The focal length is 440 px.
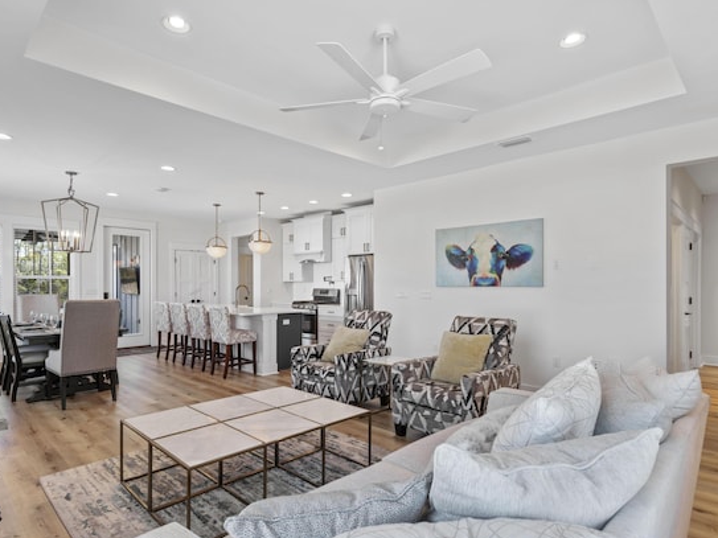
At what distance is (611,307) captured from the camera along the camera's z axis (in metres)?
4.20

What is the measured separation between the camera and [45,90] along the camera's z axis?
289 centimetres

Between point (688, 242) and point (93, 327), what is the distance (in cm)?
719

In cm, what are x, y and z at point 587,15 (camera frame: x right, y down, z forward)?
(133, -148, 260)

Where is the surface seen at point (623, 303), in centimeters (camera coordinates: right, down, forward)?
(243, 32, 413)

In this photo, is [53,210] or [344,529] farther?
[53,210]

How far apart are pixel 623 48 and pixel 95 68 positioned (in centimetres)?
347

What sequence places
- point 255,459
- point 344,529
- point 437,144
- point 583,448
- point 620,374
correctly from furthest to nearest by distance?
point 437,144 → point 255,459 → point 620,374 → point 583,448 → point 344,529

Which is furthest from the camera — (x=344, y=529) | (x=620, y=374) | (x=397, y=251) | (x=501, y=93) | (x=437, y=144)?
(x=397, y=251)

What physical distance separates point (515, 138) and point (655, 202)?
1.35 metres

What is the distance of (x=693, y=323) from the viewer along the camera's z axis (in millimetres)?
6365

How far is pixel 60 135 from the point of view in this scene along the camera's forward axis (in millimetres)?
3750

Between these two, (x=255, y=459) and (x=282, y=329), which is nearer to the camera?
(x=255, y=459)

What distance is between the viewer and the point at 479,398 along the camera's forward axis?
9.95ft

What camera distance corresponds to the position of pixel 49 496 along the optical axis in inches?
95.2

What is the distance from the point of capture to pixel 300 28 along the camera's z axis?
2.66m

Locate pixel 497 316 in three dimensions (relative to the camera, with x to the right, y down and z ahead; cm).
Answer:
(154, 53, 495)

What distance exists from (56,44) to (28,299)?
4.76 metres

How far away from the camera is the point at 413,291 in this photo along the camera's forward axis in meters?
5.75

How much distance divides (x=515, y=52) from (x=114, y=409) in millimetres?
4540

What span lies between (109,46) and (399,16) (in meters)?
1.87

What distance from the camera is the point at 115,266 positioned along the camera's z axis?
772cm

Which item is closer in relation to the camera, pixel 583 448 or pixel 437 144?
pixel 583 448
